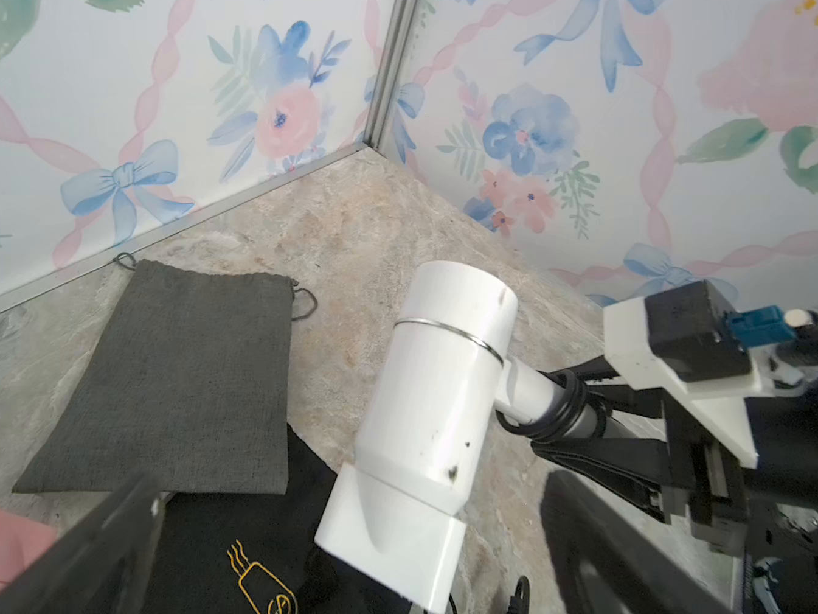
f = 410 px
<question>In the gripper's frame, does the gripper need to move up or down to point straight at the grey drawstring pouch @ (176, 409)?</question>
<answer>down</answer>
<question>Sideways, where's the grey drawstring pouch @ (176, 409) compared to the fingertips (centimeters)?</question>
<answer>16.6 centimeters to the left</answer>
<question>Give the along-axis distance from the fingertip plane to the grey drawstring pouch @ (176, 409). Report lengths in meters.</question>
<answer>0.220 meters</answer>
